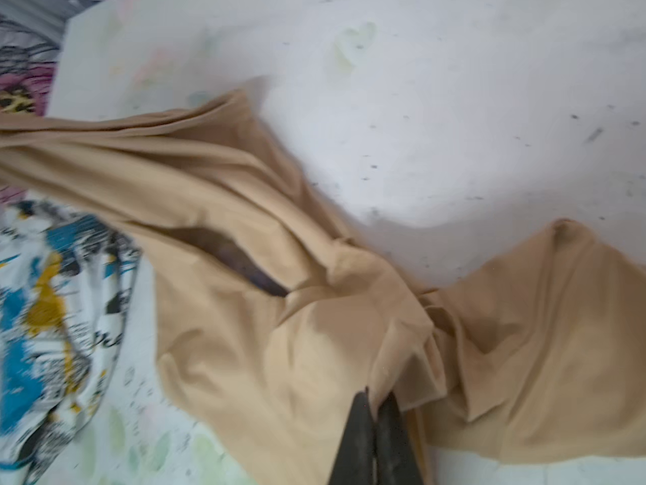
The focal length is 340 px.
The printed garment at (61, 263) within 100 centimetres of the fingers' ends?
Yes.
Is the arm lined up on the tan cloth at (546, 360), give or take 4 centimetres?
No.
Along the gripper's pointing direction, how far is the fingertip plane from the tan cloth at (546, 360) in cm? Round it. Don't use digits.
Four centimetres.
